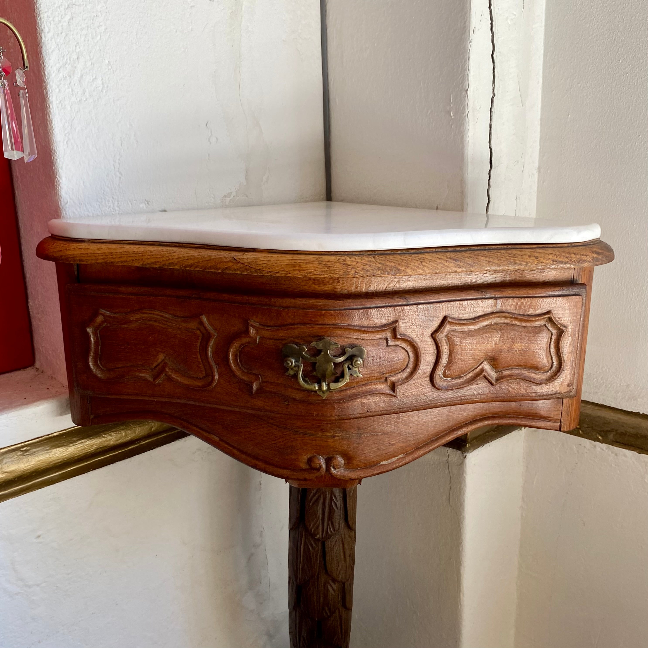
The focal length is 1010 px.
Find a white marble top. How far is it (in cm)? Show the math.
Pixel: (325, 229)
Edge pixels: (49, 225), (597, 229)
Apparent size = √((597 − 49)² + (229 − 225)²) = 548 px
Real size ≈ 52.1 cm
Distance = focal length × real size ÷ apparent size = 1010 × 52.1 ÷ 548 = 96.0 cm
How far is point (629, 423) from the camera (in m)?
1.184
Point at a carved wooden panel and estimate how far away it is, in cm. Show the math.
Pixel: (376, 365)
Edge pixels: (227, 354), (419, 359)
Apparent size = √((419 − 227)² + (359 − 354)²) = 192 px
Real size ≈ 17.4 cm
Distance = focal length × real size ÷ apparent size = 1010 × 17.4 ÷ 192 = 91.5 cm
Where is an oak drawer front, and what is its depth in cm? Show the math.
Pixel: (359, 385)
Edge pixels: (72, 347), (577, 350)
Apparent size = √((577 − 72)² + (350 − 347)²) = 505 px
Real size ≈ 46.8 cm
Distance = focal length × real size ÷ apparent size = 1010 × 46.8 ÷ 505 = 93.6 cm
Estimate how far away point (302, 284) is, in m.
0.886
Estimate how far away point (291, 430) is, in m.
0.927
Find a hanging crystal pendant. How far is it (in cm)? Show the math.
Pixel: (26, 118)
Edge pixels: (19, 67), (30, 161)
Apparent size = √((30 − 19)² + (161 − 67)²) = 95 px
Real size ≈ 9.4 cm
Distance = focal length × real size ÷ apparent size = 1010 × 9.4 ÷ 95 = 99.9 cm
